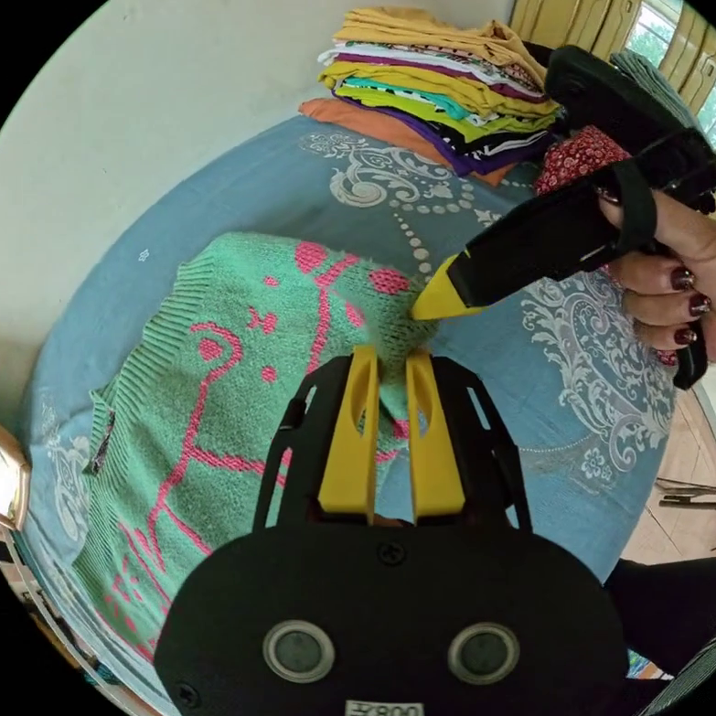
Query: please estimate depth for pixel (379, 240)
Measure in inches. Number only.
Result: 14.5
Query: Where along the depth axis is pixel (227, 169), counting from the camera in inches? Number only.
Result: 18.6
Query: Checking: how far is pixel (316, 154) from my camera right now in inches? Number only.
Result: 18.2
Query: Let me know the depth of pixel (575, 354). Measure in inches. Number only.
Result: 11.6
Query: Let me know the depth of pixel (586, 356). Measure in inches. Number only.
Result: 11.5
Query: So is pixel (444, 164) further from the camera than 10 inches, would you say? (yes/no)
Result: yes
